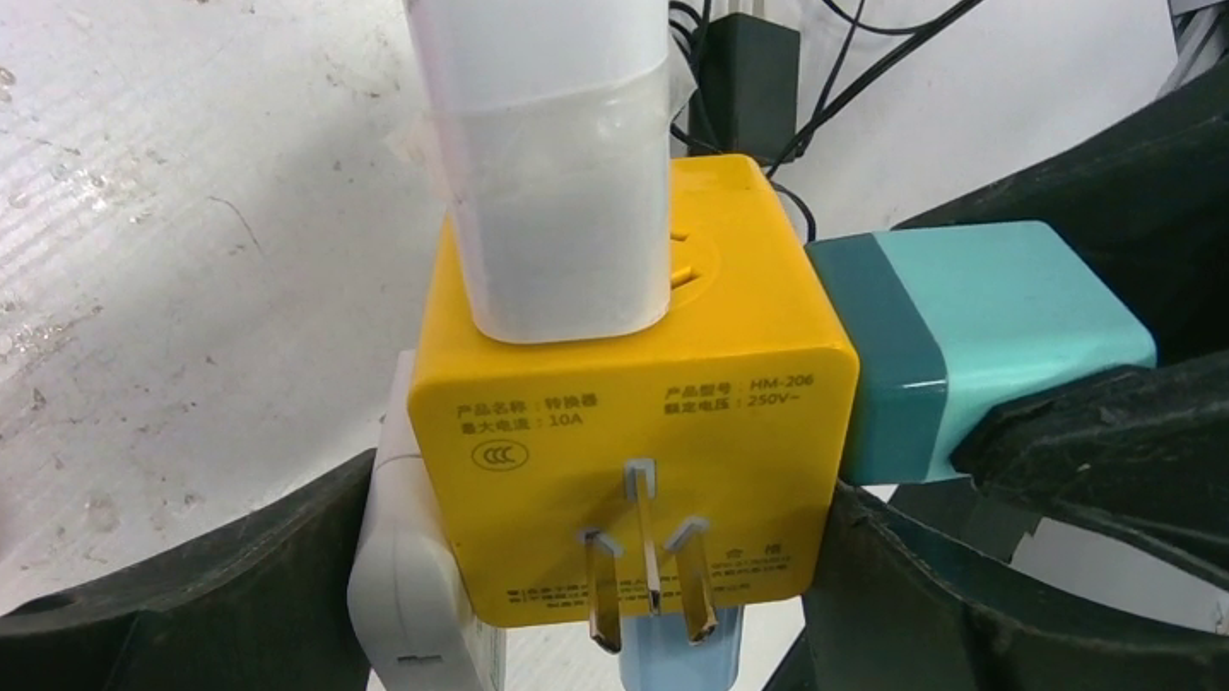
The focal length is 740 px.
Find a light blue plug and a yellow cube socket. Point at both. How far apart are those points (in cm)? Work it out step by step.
Light blue plug: at (674, 671), depth ≈ 14.8 cm
Yellow cube socket: at (694, 409), depth ≈ 9.7 cm
Offset across the image ≈ 5.4 cm
Depth offset = 14.8 - 9.7 = 5.1 cm
Total distance = √(offset across the image² + depth offset²) = √(5.4² + 5.1²) = 7.4 cm
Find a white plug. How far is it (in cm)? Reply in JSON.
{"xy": [433, 649], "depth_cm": 11.4}
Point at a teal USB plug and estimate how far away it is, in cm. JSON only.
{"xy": [982, 317], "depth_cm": 11.1}
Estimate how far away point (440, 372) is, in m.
0.092
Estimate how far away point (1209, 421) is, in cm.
9.8
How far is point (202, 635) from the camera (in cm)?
7.9
